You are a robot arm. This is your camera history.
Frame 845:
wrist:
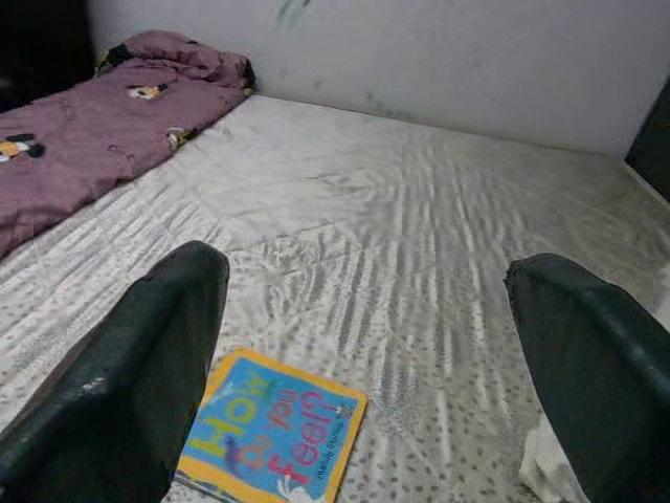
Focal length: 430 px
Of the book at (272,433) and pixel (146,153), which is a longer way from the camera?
pixel (146,153)
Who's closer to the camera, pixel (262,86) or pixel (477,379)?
pixel (477,379)
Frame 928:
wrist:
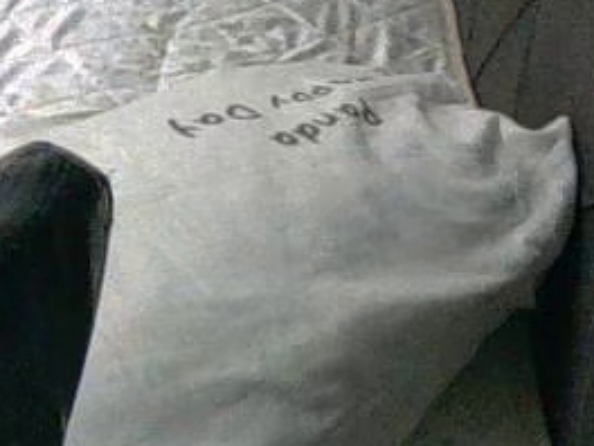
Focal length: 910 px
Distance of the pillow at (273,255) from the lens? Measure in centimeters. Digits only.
42.9
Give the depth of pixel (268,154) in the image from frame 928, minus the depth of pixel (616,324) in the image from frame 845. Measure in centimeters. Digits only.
41.6
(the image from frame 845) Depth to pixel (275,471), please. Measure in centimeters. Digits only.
41.7
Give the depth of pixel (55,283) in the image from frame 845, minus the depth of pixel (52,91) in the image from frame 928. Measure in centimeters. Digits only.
-21.0
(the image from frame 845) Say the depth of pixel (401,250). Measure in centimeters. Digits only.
76.5
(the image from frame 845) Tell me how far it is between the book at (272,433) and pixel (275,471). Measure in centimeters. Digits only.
3.9
